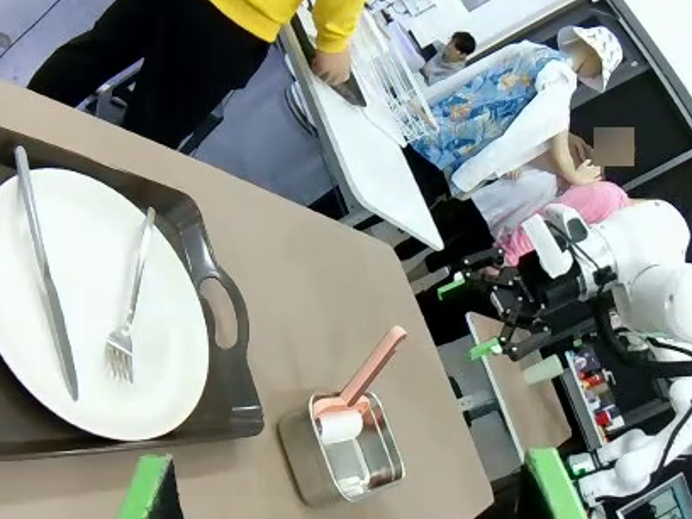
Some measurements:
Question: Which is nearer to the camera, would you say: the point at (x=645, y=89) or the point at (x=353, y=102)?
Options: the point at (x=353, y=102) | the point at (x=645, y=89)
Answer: the point at (x=353, y=102)

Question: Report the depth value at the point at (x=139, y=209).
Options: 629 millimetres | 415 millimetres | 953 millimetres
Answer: 629 millimetres

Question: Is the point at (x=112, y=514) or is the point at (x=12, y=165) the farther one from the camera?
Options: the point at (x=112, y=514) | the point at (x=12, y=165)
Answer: the point at (x=12, y=165)

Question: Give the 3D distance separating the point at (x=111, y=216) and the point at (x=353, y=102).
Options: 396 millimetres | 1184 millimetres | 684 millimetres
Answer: 1184 millimetres

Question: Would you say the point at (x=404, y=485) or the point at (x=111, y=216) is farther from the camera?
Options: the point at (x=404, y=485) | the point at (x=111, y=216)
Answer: the point at (x=404, y=485)

